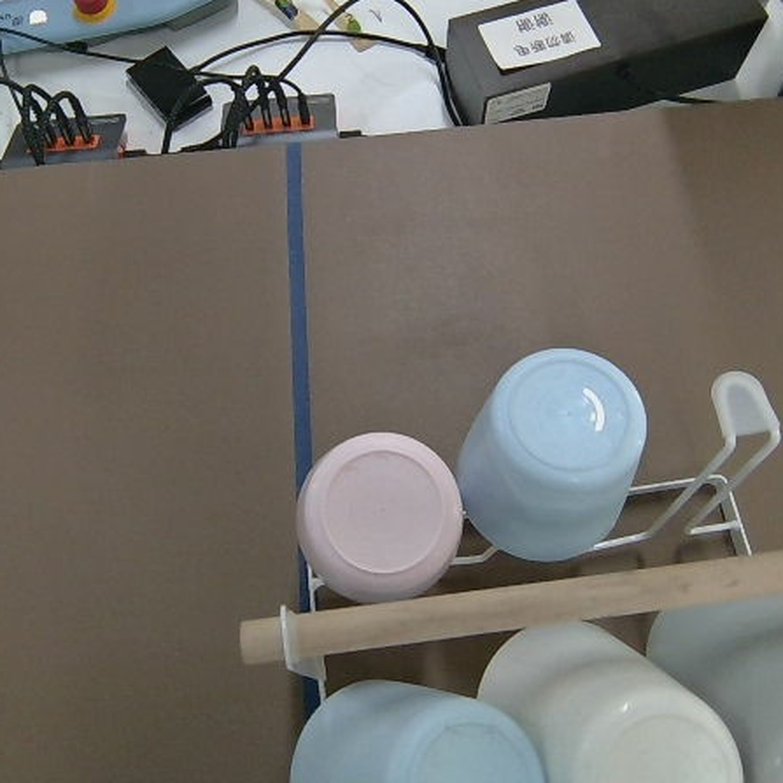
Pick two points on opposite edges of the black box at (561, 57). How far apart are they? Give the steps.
Physical size ≈ 23.5 cm
Edges: (454, 88), (759, 1)
Size in the image = √((759 - 454)² + (88 - 1)²) = 317 px
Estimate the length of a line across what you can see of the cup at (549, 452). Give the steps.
Physical size ≈ 6.2 cm
Edges: (477, 416), (627, 491)
Size in the image = √((627 - 477)² + (491 - 416)²) = 168 px
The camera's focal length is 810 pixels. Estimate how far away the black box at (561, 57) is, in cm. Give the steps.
Distance = focal length · physical size / size in the image = 810 · 23.5 / 317 = 60.0 cm
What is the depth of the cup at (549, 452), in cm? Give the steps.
Distance = focal length · physical size / size in the image = 810 · 6.2 / 168 = 29.9 cm
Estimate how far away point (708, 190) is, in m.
0.513
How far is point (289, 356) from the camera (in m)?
0.488
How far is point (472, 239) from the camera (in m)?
0.510
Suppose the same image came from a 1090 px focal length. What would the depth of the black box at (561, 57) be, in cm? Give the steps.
Distance = focal length · physical size / size in the image = 1090 · 23.5 / 317 = 80.8 cm
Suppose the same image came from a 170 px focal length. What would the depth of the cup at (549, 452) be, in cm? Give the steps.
Distance = focal length · physical size / size in the image = 170 · 6.2 / 168 = 6.3 cm
